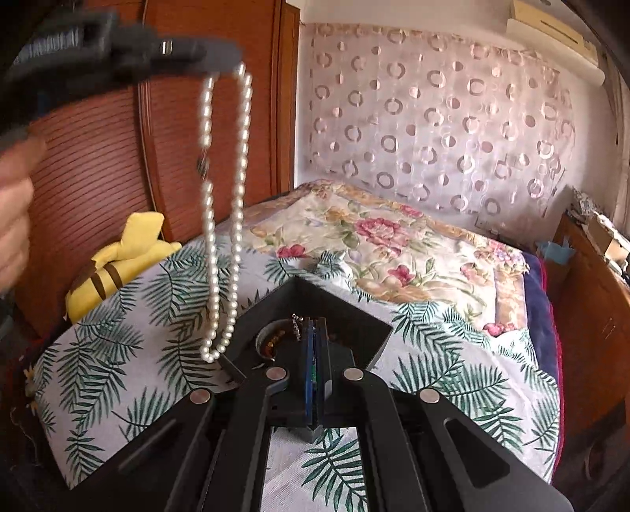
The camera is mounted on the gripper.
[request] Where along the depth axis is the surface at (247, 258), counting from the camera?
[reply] About 39.7 cm.
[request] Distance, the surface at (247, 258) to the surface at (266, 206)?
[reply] About 75.9 cm.
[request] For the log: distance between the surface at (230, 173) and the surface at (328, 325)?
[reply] About 99.6 cm.
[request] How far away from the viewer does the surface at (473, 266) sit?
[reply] About 87.3 cm.
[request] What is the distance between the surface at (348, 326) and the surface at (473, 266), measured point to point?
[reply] About 90.1 cm.
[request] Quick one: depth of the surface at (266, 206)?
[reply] About 110.1 cm.
